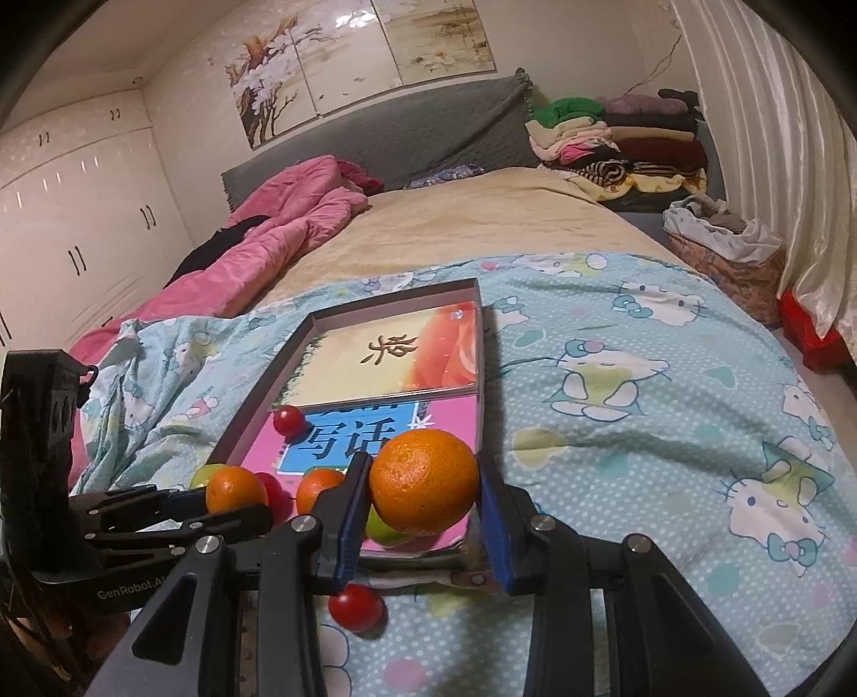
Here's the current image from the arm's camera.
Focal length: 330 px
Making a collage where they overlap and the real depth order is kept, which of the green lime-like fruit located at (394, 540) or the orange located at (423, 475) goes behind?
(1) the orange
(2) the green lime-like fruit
(2)
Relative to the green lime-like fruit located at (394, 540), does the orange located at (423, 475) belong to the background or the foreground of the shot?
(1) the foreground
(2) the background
(1)
